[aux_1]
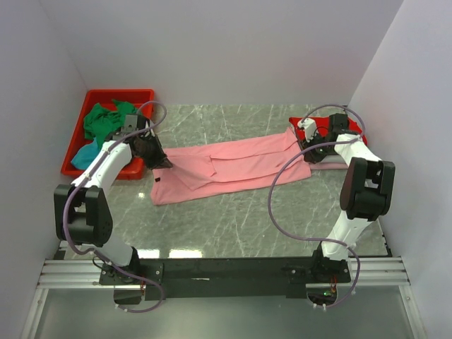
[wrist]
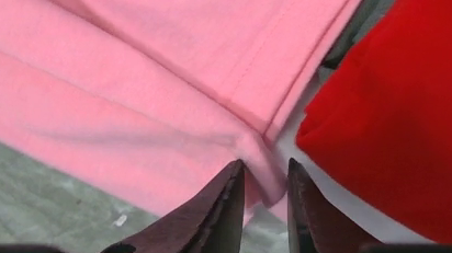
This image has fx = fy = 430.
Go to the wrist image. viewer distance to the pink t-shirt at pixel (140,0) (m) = 0.177
